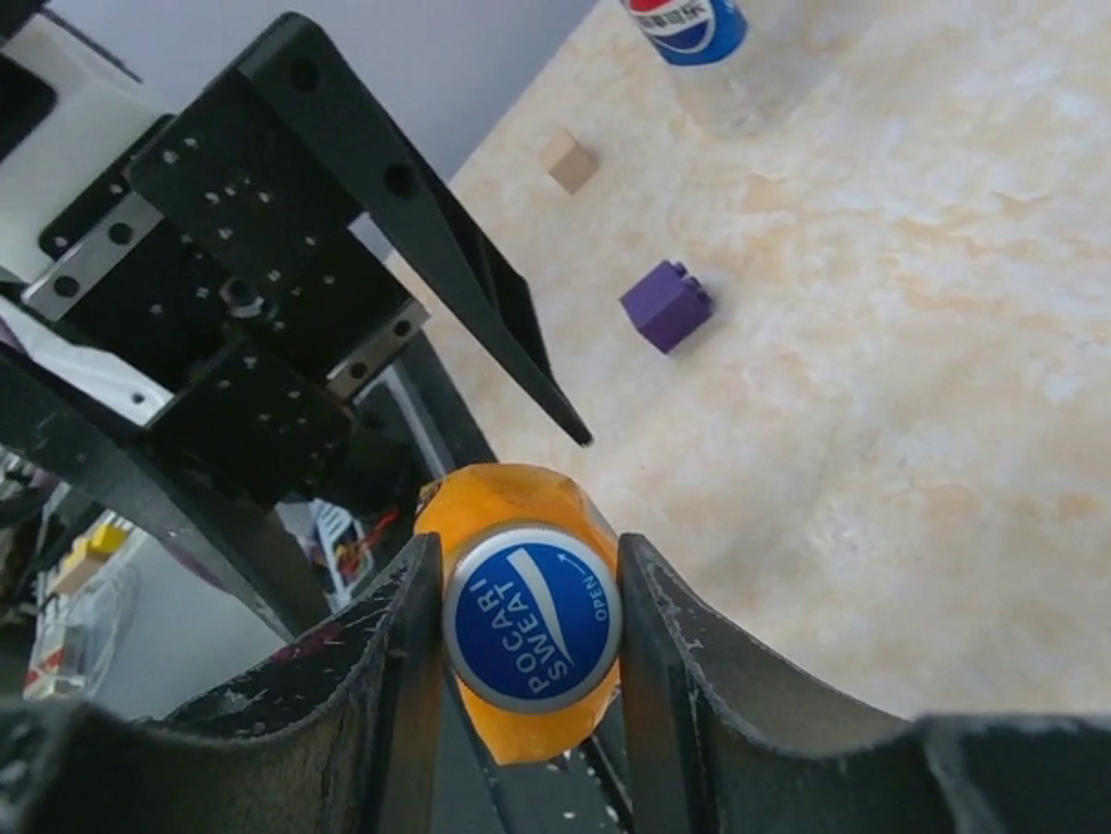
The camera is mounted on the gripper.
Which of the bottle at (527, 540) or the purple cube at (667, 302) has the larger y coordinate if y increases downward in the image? The bottle
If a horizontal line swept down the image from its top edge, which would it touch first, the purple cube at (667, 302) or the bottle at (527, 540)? The purple cube
